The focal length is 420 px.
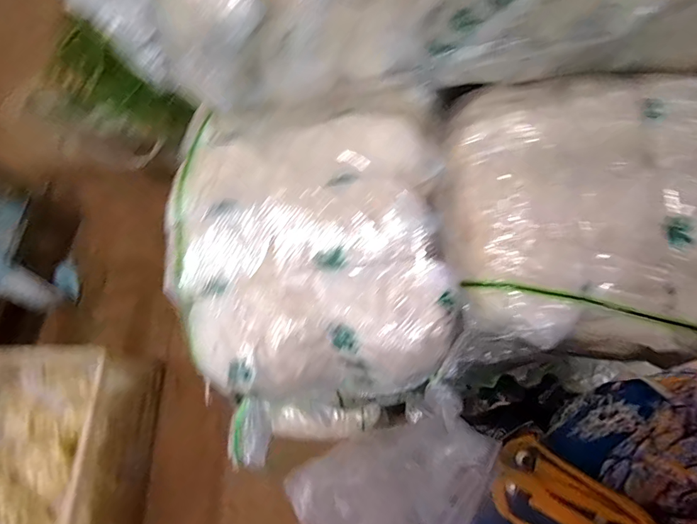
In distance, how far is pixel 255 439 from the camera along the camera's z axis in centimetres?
46.5

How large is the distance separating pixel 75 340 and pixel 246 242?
1.248 metres

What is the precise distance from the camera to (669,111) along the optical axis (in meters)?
0.379

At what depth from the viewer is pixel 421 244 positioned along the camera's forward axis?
360 millimetres

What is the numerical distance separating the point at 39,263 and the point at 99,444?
61.8 cm

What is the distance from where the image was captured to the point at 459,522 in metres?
0.457

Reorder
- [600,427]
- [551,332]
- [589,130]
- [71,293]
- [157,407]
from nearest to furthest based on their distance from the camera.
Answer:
1. [600,427]
2. [551,332]
3. [589,130]
4. [157,407]
5. [71,293]

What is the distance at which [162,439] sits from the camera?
1.243 meters

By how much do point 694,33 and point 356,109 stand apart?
286mm

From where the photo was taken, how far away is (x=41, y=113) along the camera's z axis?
4.389 feet

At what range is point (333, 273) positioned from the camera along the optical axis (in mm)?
369

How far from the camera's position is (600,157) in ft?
1.238

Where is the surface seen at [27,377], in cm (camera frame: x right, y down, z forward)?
(-83.8, 30.2, 110.9)

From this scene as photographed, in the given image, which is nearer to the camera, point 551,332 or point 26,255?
point 551,332

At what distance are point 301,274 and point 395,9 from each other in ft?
0.741

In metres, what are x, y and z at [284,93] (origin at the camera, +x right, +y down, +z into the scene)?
(-0.061, -0.160, 0.403)

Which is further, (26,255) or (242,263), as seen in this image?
(26,255)

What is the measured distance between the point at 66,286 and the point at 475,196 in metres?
1.418

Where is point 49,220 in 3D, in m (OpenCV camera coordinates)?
(-0.974, -0.136, 1.381)

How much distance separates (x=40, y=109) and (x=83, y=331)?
710 mm

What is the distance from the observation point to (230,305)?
376mm

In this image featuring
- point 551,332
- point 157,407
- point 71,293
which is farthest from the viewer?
point 71,293

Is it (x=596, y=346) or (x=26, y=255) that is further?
(x=26, y=255)
